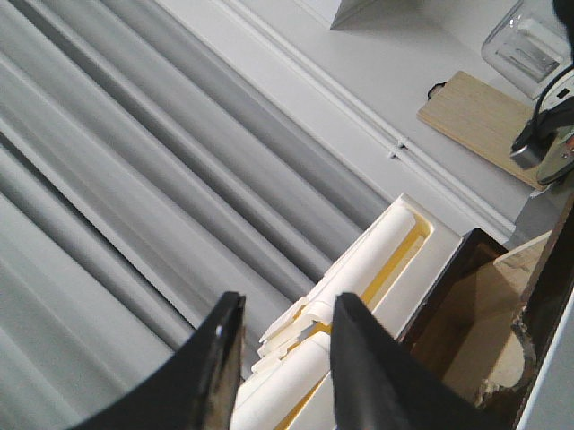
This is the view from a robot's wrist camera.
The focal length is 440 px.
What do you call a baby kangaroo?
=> A joey
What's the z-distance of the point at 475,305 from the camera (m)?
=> Looks like 0.466 meters.
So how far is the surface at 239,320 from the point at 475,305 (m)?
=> The distance is about 0.431 meters.
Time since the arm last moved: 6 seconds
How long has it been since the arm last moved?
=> It has been 6 seconds since the arm last moved.
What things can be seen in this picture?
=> There is a grey ridged surface, some white objects with yellow parts, a brown box-like space with dark edges, a light wooden board and two black gripper fingers.
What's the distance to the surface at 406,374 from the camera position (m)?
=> Roughly 0.075 meters.
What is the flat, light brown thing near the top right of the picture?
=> A wooden board
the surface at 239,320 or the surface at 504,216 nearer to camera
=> That would be the surface at 239,320.
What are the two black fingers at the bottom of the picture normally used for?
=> They are used for gripping and picking up objects.
